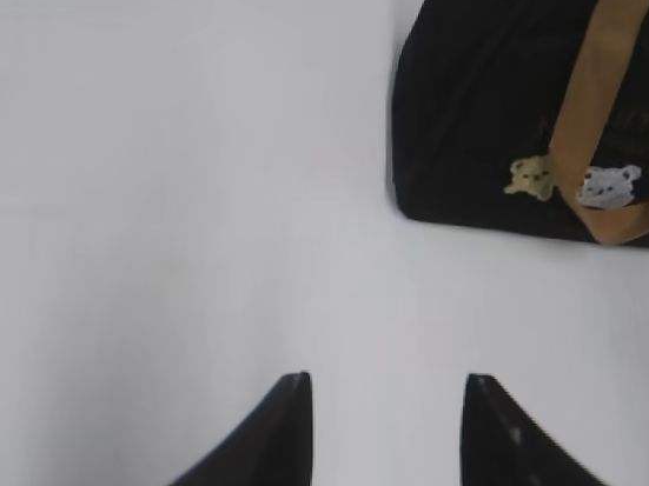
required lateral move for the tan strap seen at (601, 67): Right.
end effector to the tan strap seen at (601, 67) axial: 8.4 inches.
